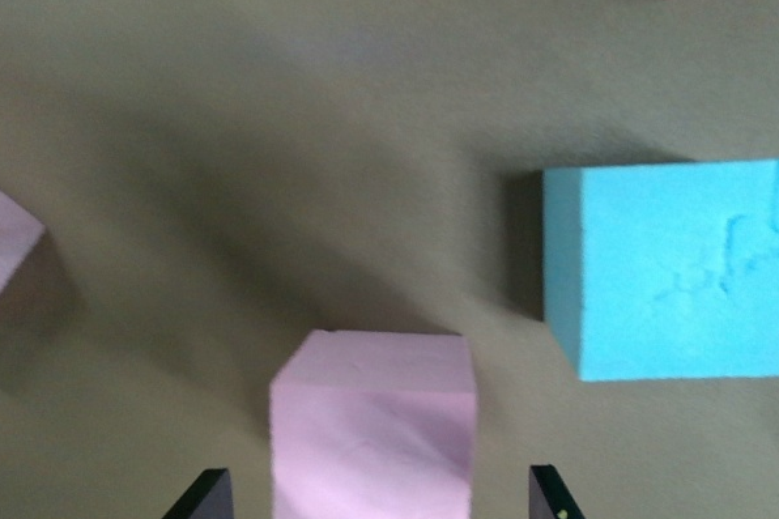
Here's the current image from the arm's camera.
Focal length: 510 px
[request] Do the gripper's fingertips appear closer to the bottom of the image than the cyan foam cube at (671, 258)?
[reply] Yes.
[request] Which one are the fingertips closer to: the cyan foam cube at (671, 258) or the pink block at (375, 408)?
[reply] The pink block, it's closer.
